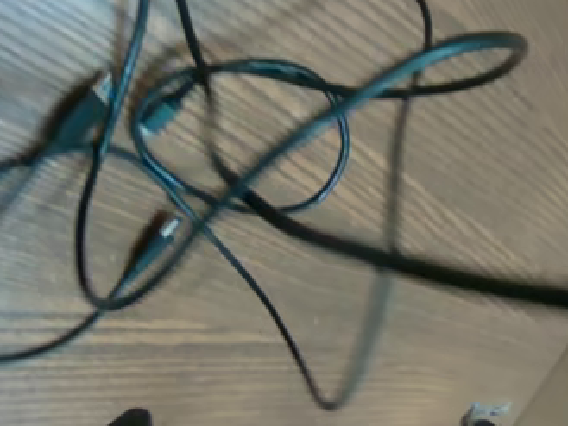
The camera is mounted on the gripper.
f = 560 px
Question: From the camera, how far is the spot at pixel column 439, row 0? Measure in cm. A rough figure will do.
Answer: 39 cm.

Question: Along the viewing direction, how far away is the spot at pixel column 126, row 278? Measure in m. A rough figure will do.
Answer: 0.34 m.

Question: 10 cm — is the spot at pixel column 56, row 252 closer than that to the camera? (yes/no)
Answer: No.

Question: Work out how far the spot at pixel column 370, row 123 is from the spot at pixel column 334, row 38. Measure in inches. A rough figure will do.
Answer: 3 in.

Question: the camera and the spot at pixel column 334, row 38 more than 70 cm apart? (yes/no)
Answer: No.

